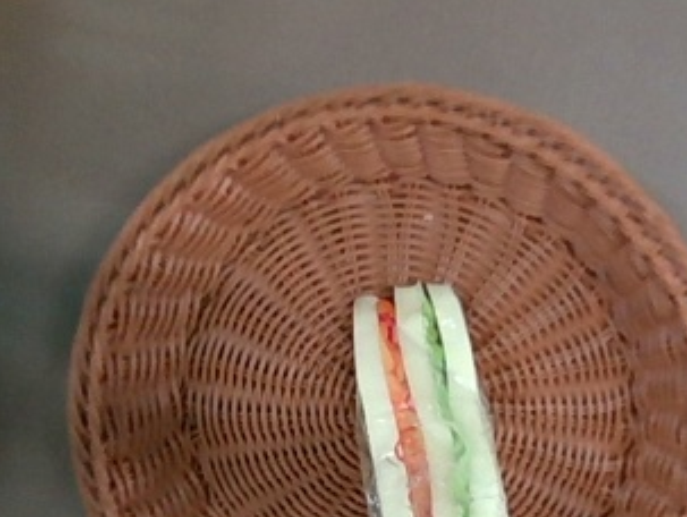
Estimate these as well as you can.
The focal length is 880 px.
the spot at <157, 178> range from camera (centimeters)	45
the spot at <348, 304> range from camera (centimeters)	42
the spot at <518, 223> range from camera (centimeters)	41
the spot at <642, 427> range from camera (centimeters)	39
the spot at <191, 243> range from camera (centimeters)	42
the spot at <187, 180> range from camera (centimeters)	39
